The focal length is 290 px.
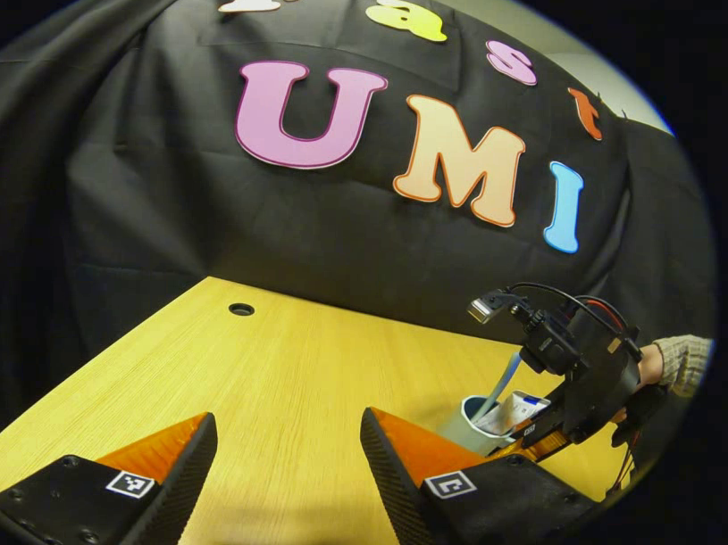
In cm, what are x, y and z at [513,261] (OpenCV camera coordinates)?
(41.7, -4.1, 71.5)

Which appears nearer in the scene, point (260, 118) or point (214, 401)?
point (214, 401)

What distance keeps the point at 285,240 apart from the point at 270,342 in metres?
0.279

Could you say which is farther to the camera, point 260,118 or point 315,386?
point 260,118

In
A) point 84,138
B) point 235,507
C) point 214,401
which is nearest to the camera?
point 235,507

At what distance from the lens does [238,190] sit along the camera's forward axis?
1.857 ft

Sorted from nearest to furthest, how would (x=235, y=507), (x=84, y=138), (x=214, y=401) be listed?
(x=235, y=507), (x=214, y=401), (x=84, y=138)

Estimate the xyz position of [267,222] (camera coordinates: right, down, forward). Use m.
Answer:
(-0.212, -0.131, 0.608)

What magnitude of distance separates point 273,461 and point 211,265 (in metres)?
0.555

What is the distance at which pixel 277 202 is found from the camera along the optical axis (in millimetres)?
594

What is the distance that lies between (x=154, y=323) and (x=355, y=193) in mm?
505

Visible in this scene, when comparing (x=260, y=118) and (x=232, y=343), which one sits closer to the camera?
(x=232, y=343)

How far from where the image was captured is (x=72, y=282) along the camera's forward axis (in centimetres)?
44.0

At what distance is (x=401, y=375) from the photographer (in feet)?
1.585

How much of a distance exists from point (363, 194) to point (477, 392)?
1.720ft

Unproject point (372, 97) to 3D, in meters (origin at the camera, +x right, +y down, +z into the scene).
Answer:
(0.050, -0.446, 0.535)

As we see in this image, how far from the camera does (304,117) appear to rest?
52.4 centimetres

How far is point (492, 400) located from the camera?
29.5cm

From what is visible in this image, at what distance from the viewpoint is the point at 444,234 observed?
0.671m

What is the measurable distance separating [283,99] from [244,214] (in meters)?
0.318

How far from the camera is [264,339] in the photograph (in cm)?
46.4

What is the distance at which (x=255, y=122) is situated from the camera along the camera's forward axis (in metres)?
0.509

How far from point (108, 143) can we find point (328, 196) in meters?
0.550
